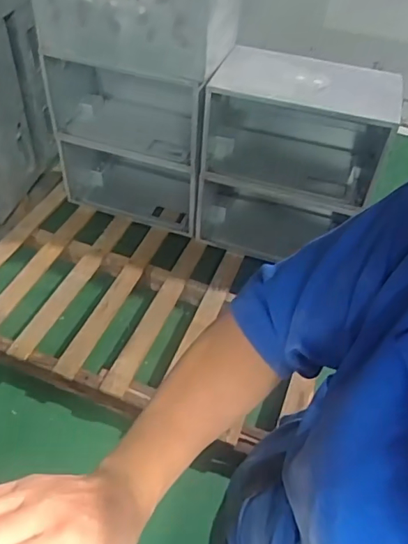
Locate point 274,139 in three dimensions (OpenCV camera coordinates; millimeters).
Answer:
(255, -479, 1763)

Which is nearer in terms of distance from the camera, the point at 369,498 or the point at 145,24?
the point at 369,498

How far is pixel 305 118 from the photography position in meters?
1.691

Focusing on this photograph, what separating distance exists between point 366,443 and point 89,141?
1.562 metres

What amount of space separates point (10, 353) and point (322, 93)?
3.792 ft

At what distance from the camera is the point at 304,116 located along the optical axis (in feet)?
5.523

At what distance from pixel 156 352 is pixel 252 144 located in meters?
0.802

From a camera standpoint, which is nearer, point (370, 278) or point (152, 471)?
point (370, 278)

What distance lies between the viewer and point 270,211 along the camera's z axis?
1878mm

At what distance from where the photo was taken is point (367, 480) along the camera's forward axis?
0.248m

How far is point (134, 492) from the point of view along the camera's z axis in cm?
31.5

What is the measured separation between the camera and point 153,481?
33.0cm

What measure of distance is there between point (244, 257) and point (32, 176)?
3.062ft

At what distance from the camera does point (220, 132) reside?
1.689 m

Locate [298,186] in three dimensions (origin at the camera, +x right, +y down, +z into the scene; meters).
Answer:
(0.297, -0.270, 1.543)

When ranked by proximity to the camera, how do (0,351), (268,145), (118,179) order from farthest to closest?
(118,179), (268,145), (0,351)

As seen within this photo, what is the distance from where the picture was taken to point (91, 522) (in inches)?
10.72

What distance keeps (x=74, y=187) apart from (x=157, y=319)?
2.239 ft

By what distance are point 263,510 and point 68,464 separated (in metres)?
1.101

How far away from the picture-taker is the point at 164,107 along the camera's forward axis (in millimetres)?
1803

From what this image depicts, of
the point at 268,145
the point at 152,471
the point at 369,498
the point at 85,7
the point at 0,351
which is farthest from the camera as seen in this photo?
the point at 268,145

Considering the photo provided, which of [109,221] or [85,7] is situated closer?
[85,7]

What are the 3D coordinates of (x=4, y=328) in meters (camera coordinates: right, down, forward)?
(-0.660, 0.188, 1.612)
